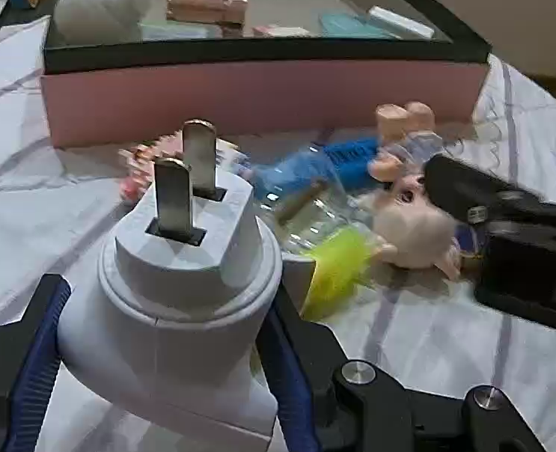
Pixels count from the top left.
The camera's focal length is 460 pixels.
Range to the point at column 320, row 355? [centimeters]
9.0 centimeters
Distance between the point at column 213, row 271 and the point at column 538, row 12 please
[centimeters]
224.1 centimeters
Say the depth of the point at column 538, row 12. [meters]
1.701 meters
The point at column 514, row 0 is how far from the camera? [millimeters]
1624 millimeters
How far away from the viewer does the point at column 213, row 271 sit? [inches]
3.2 inches
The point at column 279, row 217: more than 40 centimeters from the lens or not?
nope
